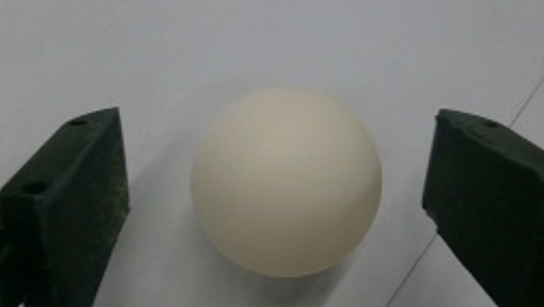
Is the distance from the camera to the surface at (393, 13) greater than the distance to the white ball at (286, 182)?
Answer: yes
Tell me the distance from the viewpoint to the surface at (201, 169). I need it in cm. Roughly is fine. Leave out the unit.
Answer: 9
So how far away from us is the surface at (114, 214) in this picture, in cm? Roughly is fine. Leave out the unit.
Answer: 9
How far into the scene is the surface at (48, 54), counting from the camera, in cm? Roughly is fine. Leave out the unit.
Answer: 12
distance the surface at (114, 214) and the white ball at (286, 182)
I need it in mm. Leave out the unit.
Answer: 35
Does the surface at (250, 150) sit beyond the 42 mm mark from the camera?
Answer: yes
